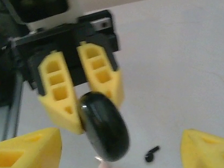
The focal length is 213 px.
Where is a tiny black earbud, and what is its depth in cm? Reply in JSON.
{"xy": [151, 153], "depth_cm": 32.5}
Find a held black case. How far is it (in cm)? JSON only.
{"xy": [104, 126], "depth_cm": 12.8}
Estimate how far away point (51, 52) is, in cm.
17.4
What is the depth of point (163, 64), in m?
0.482
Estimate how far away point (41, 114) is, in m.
0.411
